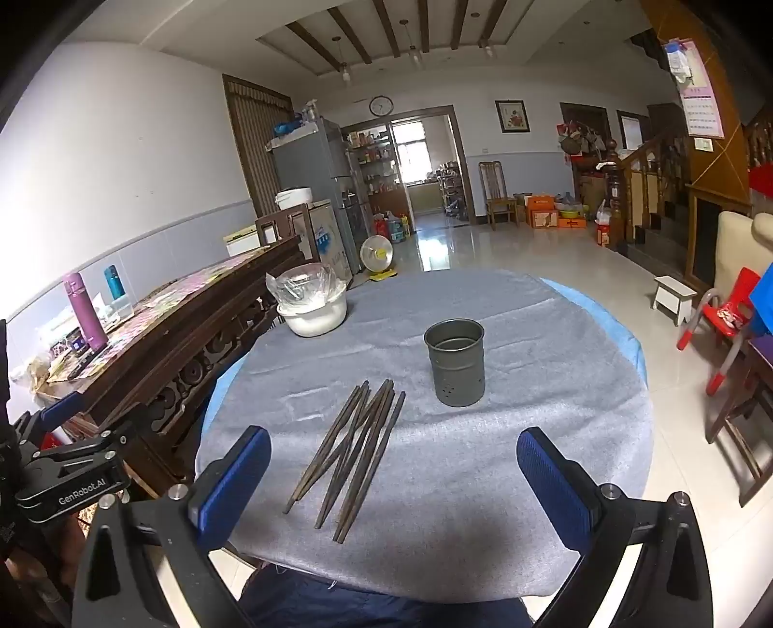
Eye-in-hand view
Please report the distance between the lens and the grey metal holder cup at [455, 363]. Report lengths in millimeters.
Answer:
Roughly 362 millimeters from the viewpoint.
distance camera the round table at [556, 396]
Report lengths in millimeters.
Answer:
I'd estimate 360 millimeters.
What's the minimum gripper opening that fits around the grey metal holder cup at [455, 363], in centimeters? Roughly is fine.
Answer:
Roughly 7 centimeters.
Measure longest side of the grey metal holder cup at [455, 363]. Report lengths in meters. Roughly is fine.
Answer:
around 0.12 meters
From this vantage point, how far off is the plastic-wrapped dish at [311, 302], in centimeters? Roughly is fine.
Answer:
Close to 64 centimeters.
